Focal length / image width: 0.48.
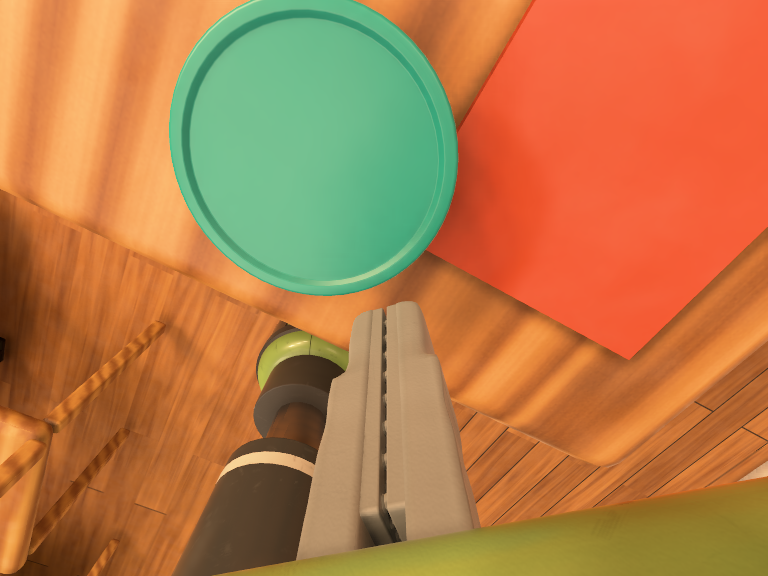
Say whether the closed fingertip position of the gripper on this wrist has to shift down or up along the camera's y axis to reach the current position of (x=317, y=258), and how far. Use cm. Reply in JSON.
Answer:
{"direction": "up", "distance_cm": 1.9}

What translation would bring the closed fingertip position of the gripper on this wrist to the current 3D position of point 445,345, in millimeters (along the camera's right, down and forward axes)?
(33, 27, 82)

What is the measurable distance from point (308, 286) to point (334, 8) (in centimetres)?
9.6

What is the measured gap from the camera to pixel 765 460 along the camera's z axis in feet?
4.319

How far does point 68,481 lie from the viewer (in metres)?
1.517

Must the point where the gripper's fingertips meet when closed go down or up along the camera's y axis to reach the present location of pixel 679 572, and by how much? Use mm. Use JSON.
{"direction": "down", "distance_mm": 18}

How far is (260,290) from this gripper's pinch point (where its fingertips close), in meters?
0.102

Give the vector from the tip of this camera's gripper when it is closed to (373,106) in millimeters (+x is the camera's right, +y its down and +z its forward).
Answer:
(-7, -69, -17)

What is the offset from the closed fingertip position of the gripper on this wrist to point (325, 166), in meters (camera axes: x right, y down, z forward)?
(-0.025, -0.052, -0.007)

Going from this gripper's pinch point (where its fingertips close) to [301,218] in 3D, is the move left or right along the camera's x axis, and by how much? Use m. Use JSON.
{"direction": "left", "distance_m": 0.035}

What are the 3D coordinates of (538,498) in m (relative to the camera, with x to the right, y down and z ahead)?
(0.588, 0.801, 1.447)

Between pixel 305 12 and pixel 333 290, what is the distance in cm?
9.5

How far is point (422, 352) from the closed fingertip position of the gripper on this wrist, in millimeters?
51

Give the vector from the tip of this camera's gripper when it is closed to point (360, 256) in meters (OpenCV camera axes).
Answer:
(-0.013, -0.020, 0.007)

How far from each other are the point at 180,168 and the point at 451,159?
0.098 m

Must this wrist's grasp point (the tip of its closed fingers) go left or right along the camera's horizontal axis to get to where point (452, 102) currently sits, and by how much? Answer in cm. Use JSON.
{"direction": "right", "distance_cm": 2.7}

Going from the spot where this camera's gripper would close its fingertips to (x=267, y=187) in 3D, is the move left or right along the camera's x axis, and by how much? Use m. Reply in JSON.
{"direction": "left", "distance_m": 0.047}

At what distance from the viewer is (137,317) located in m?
1.168

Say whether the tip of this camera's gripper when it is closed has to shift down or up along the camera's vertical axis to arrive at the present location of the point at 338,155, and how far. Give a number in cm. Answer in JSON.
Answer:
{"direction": "up", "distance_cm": 5.5}

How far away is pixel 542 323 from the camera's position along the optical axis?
0.717 ft
